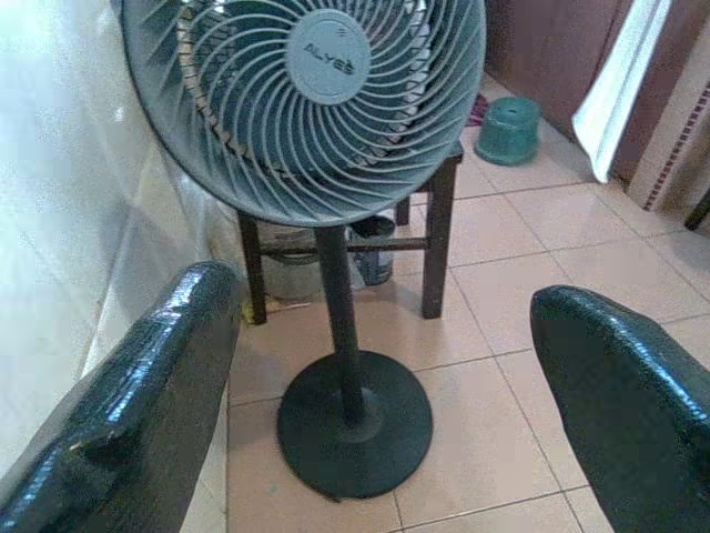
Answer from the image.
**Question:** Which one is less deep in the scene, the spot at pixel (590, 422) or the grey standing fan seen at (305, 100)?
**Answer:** The spot at pixel (590, 422) is closer.

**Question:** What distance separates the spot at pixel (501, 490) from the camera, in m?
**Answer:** Approximately 0.775 metres.

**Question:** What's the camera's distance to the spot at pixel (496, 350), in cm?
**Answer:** Close to 95.7 centimetres.

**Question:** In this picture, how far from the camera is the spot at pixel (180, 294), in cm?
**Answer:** It's about 7.8 centimetres away.

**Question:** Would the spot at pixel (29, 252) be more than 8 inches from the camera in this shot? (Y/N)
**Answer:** Y

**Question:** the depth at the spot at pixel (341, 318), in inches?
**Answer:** Roughly 25.6 inches.

